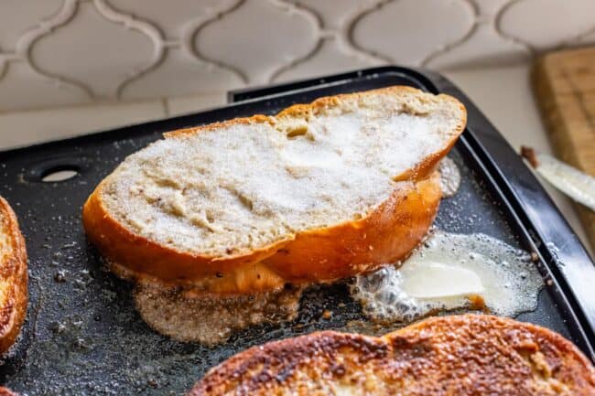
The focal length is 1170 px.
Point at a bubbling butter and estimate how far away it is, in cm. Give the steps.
Position in the image: (451, 279)
Edge pixels: (351, 292), (535, 270)
Apparent size = √((535 − 351)² + (292 − 270)²) = 185 px
Physical size ≈ 6.9 cm
Depth = focal length × physical size / apparent size = 1170 × 6.9 / 185 = 43.6 cm
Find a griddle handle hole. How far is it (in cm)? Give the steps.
Position in the image: (59, 174)
Edge pixels: (41, 177), (80, 169)
Apparent size = √((80 − 41)² + (177 − 169)²) = 40 px
Physical size ≈ 1.6 cm
Depth = focal length × physical size / apparent size = 1170 × 1.6 / 40 = 46.8 cm
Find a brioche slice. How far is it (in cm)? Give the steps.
Position in the image: (278, 194)
Edge pixels: (91, 238), (459, 133)
Apparent size = √((459 − 91)² + (238 − 133)²) = 383 px
Physical size ≈ 14.0 cm
Depth = focal length × physical size / apparent size = 1170 × 14.0 / 383 = 42.8 cm
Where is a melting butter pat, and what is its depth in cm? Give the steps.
Position in the image: (438, 281)
Edge pixels: (402, 278), (482, 284)
Apparent size = √((482 − 402)² + (284 − 278)²) = 80 px
Physical size ≈ 3.0 cm
Depth = focal length × physical size / apparent size = 1170 × 3.0 / 80 = 43.9 cm
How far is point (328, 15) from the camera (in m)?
0.52
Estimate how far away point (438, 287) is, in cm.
43.0
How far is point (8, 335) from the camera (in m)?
0.40
